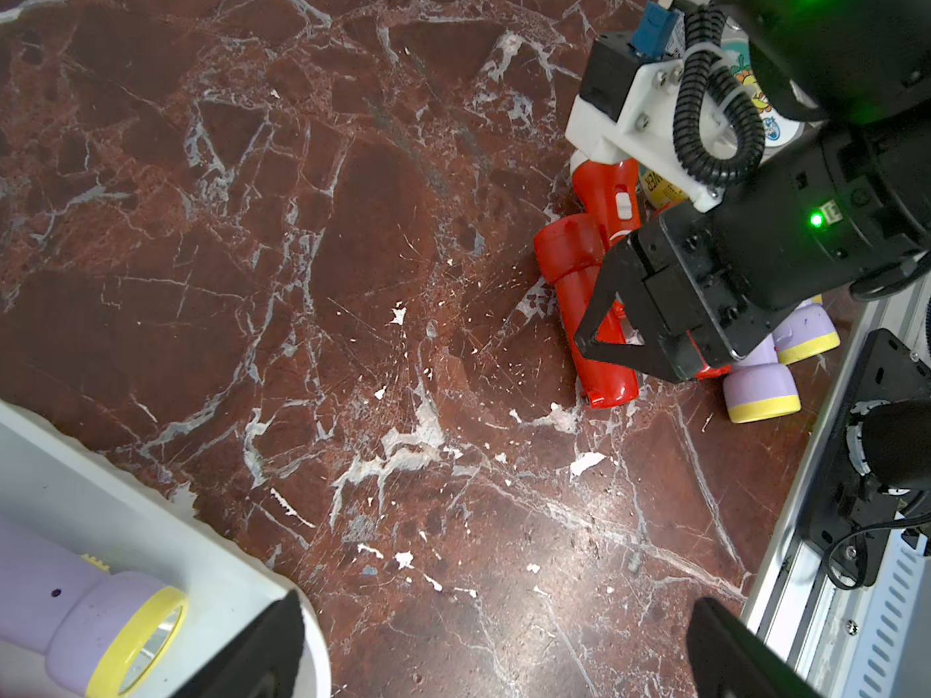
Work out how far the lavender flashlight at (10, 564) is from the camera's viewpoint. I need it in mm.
Approx. 187 mm.
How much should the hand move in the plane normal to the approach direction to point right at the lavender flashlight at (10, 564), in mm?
Left 204 mm / down 66 mm.
